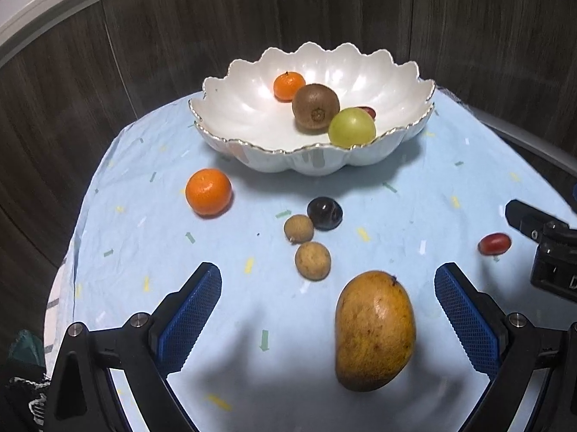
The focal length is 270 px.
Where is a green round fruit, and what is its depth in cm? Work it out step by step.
Location: (351, 127)
Endpoints: (328, 134), (373, 121)
Span in the image = sqrt((373 - 328)^2 + (134 - 121)^2) = 47 px
Actual span: about 4.5 cm
Depth = focal length * actual span / span in the image = 270 * 4.5 / 47 = 25.9 cm
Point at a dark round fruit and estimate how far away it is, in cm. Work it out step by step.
Location: (325, 212)
Endpoints: (316, 198), (334, 228)
Span in the image = sqrt((334 - 316)^2 + (228 - 198)^2) = 35 px
Actual span: about 2.9 cm
Depth = focal length * actual span / span in the image = 270 * 2.9 / 35 = 22.4 cm
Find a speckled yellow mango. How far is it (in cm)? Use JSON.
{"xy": [375, 317], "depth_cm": 13.2}
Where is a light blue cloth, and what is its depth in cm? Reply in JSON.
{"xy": [418, 210], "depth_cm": 22.5}
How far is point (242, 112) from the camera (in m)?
0.337
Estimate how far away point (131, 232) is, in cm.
21.5
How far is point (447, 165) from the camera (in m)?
0.264
